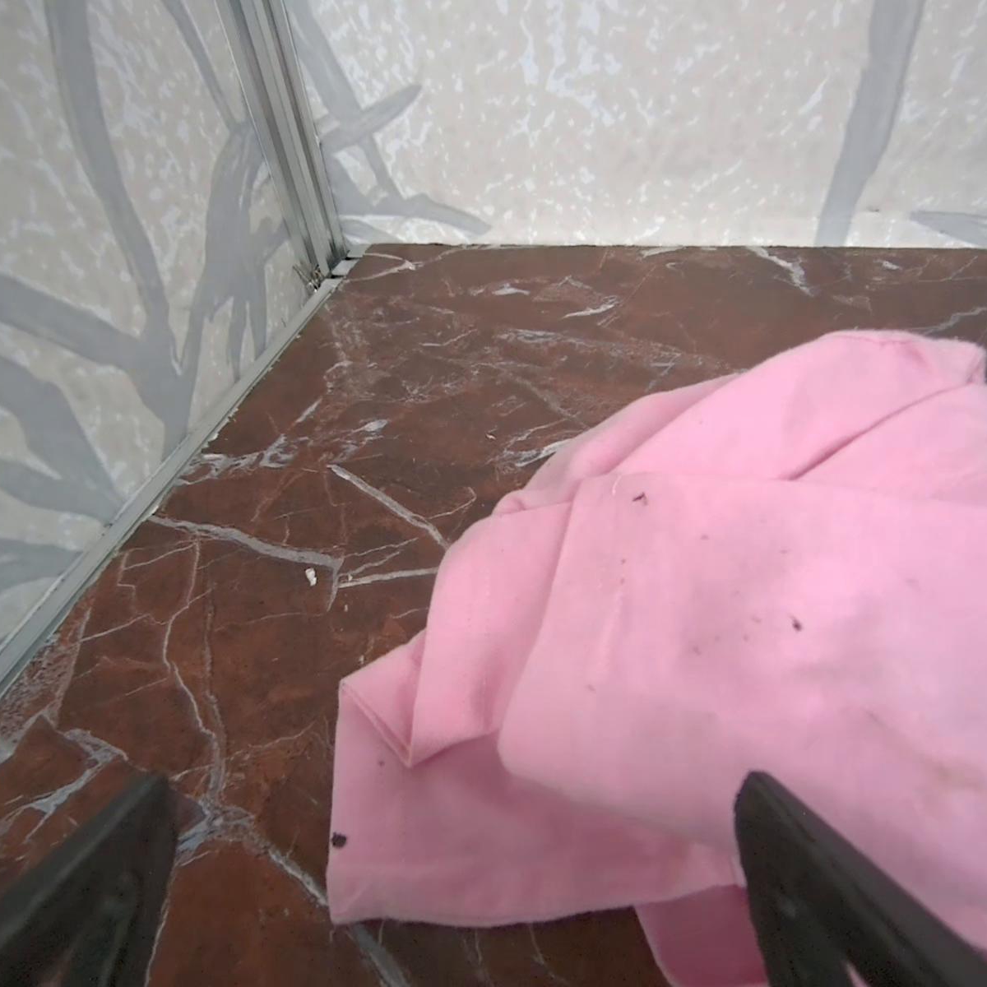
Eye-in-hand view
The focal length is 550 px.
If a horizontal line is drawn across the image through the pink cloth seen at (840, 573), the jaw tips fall below it.
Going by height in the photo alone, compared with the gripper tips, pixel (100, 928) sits lower.
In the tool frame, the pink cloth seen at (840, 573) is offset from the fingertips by 8.7 cm to the right, 1.6 cm up and 4.2 cm forward.
